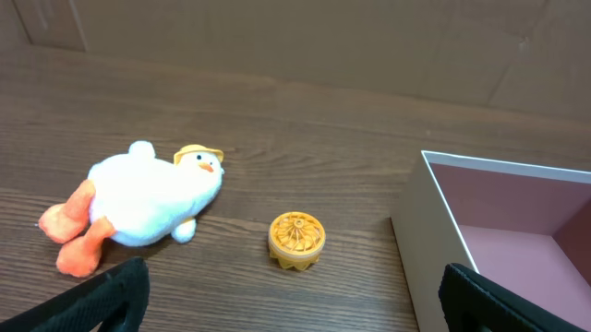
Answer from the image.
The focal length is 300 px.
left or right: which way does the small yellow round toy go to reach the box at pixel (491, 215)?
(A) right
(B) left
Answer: (A) right
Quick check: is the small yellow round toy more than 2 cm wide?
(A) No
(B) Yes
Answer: (B) Yes
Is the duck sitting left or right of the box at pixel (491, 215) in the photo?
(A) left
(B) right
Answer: (A) left
